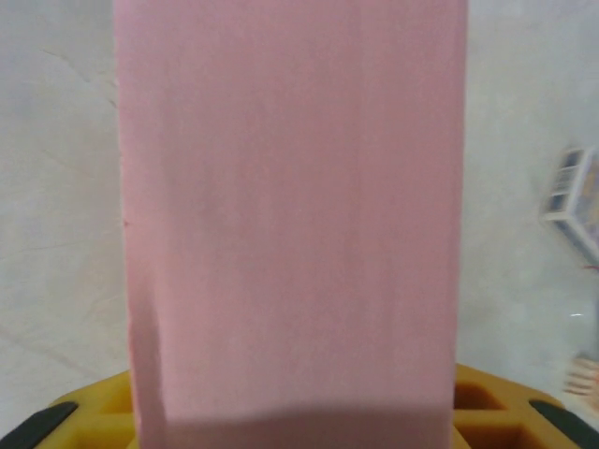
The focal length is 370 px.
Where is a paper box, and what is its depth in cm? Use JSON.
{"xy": [291, 207], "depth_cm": 5.0}
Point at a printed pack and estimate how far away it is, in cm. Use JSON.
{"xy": [576, 200], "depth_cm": 24.4}
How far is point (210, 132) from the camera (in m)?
0.048
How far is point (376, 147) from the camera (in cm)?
5.0
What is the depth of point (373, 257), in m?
0.051
